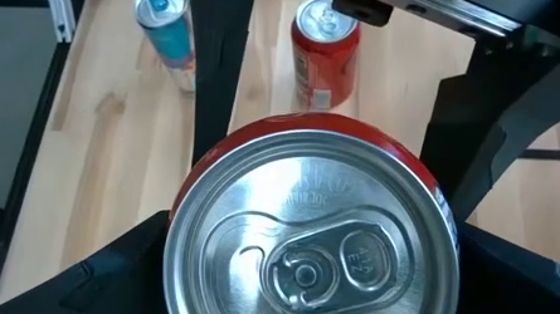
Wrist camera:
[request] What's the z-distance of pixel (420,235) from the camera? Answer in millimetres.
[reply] 76 millimetres
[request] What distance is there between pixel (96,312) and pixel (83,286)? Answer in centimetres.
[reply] 0.6 centimetres
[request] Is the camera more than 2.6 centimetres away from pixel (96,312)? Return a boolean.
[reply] True
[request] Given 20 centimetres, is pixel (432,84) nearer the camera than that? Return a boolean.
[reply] False
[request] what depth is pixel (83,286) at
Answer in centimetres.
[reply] 6.6 centimetres
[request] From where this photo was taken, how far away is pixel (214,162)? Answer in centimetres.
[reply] 7.8 centimetres
